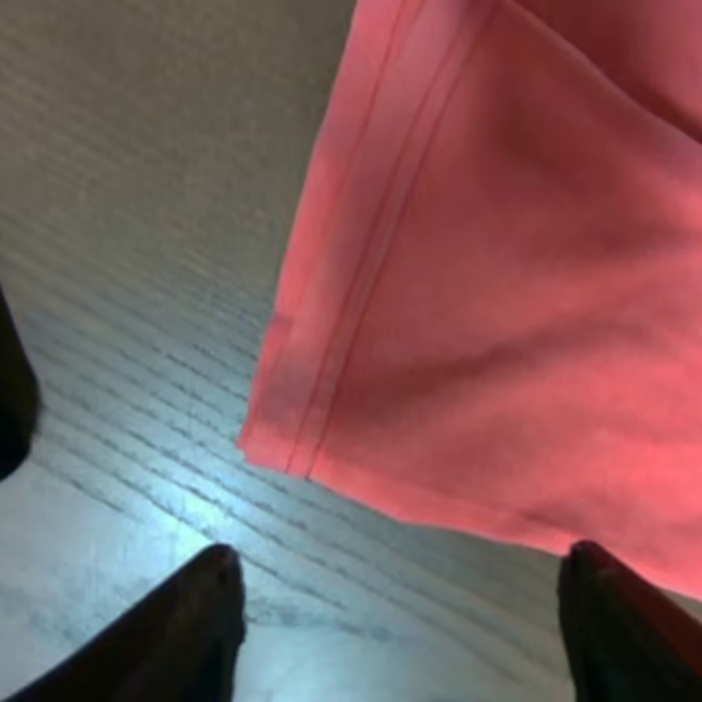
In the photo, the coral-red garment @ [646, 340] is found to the right of the gripper.
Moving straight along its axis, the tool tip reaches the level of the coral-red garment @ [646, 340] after 11.2 centimetres.
